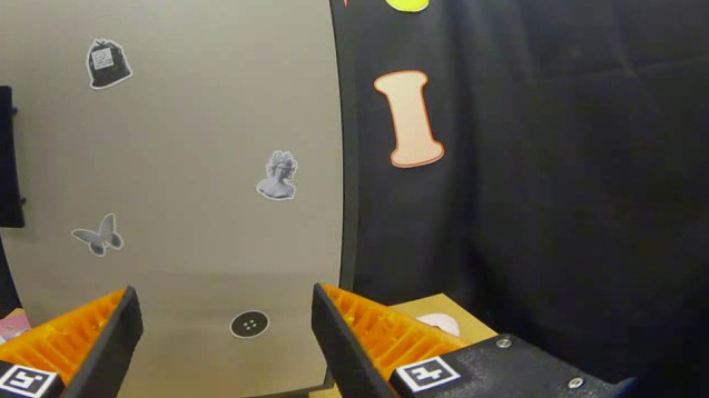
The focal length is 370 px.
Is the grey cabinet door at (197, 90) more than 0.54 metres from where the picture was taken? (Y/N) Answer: N
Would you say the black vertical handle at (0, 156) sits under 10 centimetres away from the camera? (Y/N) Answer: N
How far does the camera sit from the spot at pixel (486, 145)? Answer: 103.8 centimetres
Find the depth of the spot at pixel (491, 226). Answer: 103.9 centimetres
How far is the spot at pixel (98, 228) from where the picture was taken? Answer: 25.8 centimetres
